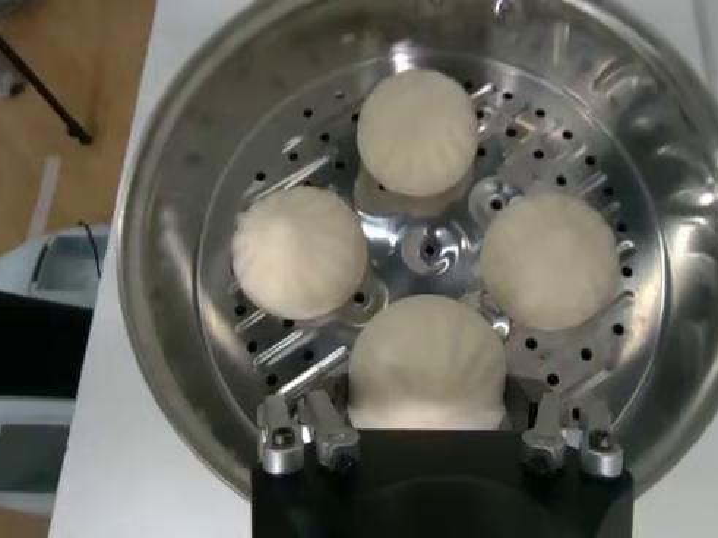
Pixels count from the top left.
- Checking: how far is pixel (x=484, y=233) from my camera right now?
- 29.0 centimeters from the camera.
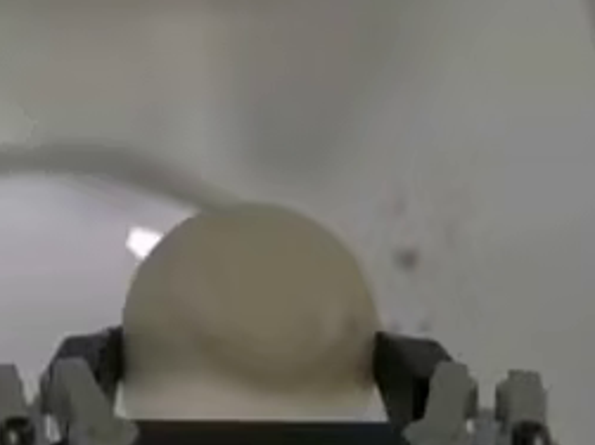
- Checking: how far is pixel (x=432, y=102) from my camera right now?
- 43.2 centimeters from the camera.
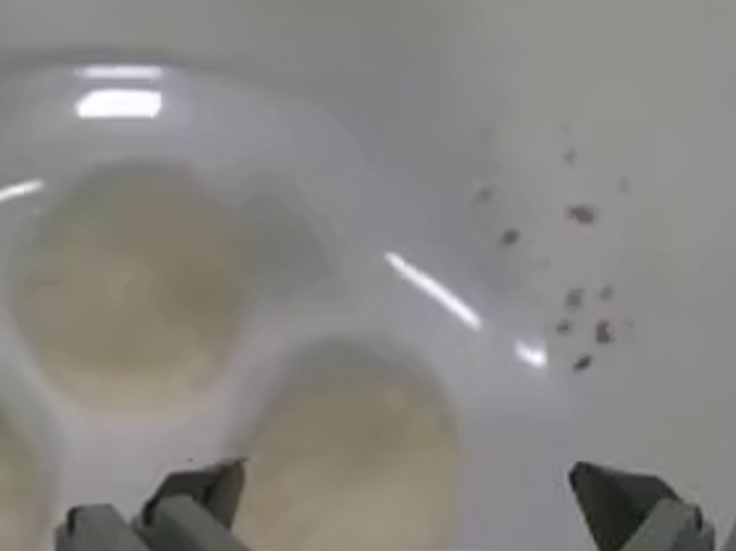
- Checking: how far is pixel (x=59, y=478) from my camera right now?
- 28.7 centimeters from the camera.
